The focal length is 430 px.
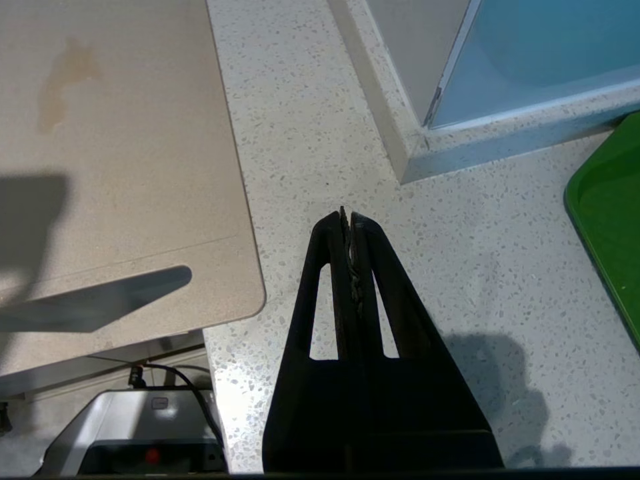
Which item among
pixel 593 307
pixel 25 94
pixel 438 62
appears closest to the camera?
pixel 438 62

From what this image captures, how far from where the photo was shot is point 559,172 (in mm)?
339

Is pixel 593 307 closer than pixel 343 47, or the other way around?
pixel 593 307

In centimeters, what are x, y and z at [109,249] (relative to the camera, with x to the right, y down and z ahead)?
(-16.2, 0.7, 31.8)

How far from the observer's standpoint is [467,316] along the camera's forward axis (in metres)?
0.301

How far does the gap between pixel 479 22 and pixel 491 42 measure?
2.1 cm

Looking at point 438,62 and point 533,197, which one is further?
point 533,197

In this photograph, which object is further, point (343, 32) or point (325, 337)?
point (343, 32)

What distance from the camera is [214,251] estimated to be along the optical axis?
31.7 centimetres

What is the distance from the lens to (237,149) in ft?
1.143

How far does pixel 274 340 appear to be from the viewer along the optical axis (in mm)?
297

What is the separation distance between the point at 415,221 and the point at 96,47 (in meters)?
0.327

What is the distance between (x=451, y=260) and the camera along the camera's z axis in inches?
12.39

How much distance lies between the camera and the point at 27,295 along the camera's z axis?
307mm

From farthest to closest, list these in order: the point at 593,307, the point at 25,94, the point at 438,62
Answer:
the point at 25,94 → the point at 593,307 → the point at 438,62

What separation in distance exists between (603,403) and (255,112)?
13.17 inches

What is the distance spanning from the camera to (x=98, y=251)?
12.49 inches

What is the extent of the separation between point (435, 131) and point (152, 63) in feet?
0.842

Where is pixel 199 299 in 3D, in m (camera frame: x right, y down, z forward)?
(-0.088, 0.043, 0.304)

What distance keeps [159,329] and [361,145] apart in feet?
0.688

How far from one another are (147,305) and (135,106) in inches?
6.94

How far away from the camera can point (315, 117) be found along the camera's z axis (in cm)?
35.6

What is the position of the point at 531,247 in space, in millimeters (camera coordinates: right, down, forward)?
(156, 5, 319)
